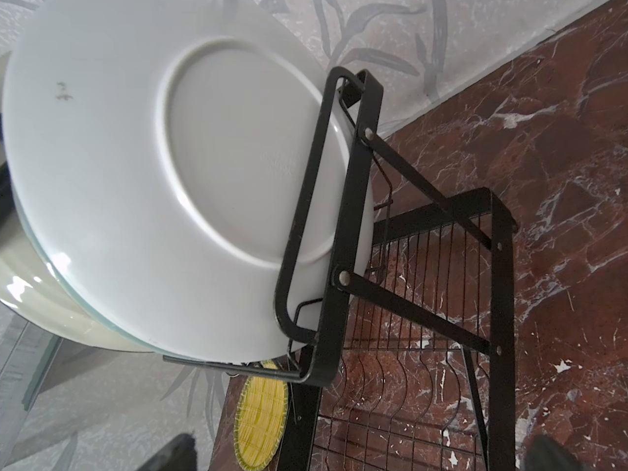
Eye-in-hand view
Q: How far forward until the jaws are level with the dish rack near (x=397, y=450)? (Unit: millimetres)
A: Around 199 mm
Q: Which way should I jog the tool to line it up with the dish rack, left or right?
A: Right
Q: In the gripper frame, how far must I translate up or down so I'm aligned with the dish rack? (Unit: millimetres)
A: Down 283 mm
